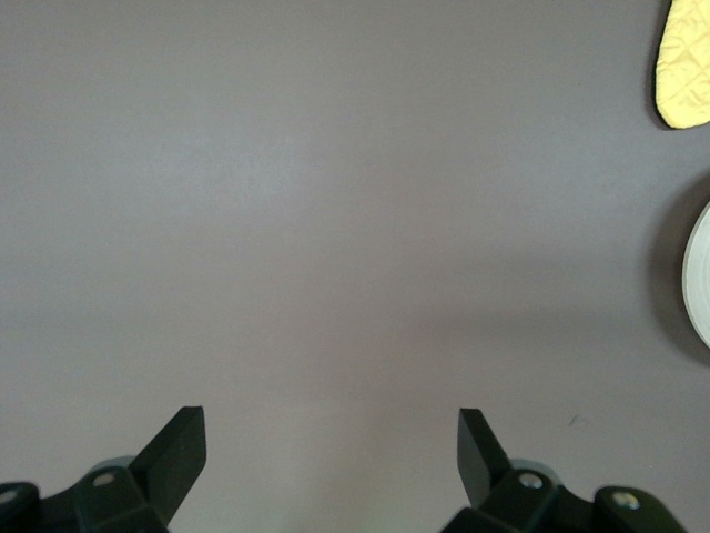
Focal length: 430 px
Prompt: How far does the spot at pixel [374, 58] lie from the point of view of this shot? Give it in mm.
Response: Close to 559 mm.

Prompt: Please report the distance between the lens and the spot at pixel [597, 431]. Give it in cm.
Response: Roughly 62.8 cm from the viewpoint.

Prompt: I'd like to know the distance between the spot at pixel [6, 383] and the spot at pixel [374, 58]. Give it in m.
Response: It comes to 0.715 m.

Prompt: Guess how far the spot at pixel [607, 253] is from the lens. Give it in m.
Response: I'd say 0.590 m.

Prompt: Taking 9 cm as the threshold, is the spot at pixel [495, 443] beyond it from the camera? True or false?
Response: true

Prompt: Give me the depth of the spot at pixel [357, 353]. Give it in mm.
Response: It's about 619 mm away.

